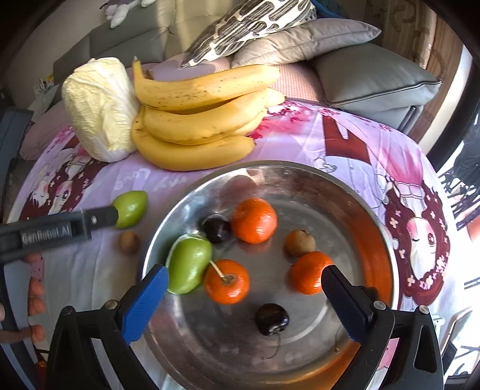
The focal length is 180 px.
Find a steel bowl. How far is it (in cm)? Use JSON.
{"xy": [375, 240], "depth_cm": 14.2}
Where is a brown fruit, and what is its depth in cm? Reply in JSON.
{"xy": [299, 242], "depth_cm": 15.0}
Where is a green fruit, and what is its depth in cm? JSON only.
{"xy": [188, 266], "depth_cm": 13.4}
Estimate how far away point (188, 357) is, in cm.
11.3
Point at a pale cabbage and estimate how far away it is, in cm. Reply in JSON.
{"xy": [100, 109], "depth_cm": 13.7}
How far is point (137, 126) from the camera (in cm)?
19.4
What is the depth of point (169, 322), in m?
0.128
